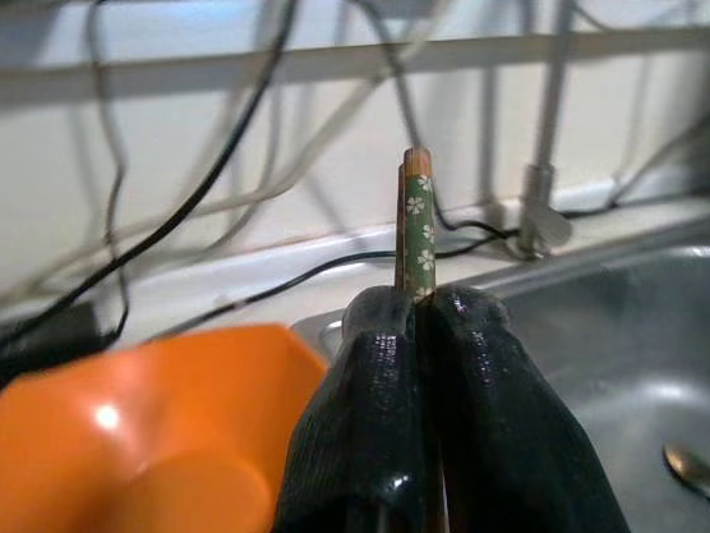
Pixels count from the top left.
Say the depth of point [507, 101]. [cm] 50.8 cm or so.
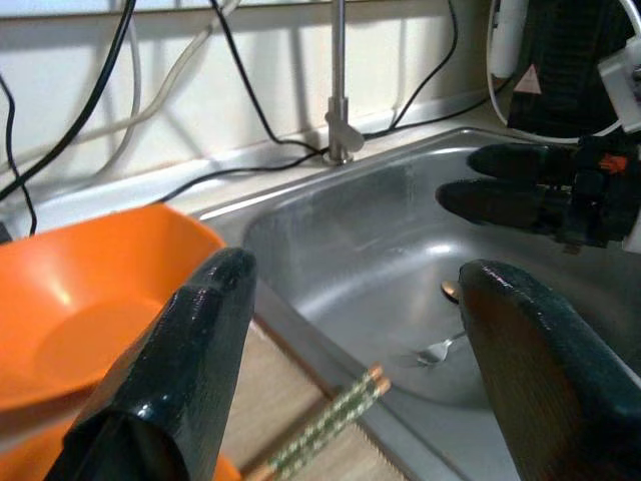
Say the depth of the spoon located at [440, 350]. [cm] 51.8 cm or so.
